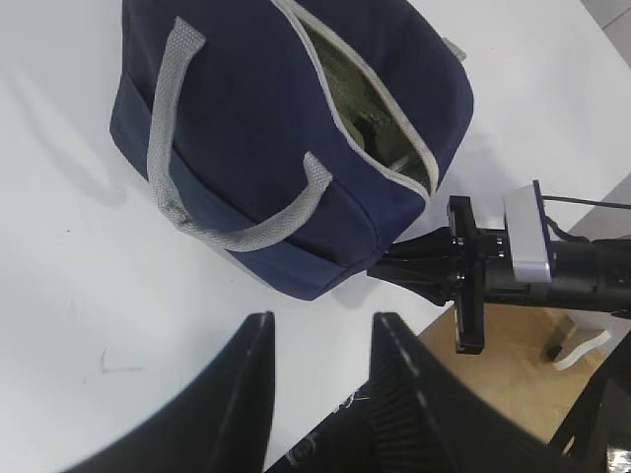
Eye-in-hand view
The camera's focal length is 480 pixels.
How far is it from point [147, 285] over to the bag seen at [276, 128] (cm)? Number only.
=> 21.5
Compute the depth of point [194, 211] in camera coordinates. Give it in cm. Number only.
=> 35.7
